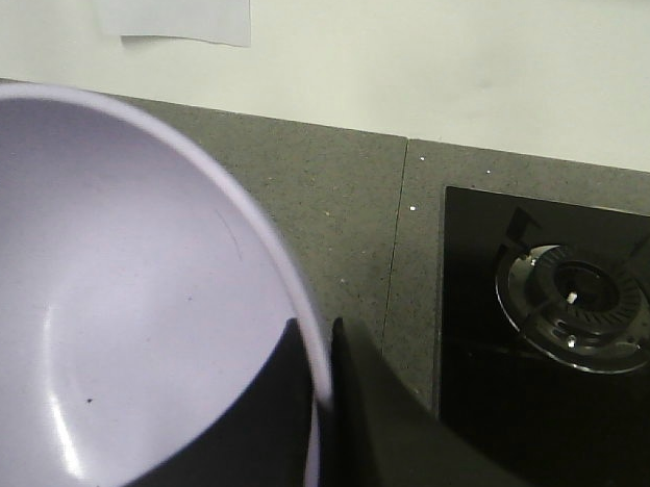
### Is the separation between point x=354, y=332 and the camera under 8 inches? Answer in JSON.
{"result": true}

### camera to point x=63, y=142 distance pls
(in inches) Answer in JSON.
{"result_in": 5.4}

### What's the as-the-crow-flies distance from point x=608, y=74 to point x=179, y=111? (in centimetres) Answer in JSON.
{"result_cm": 60.7}

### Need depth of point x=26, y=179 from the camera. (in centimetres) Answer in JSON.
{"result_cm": 14.6}

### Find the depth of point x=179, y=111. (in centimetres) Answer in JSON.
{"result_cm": 80.3}

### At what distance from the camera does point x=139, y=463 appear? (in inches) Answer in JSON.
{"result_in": 6.1}

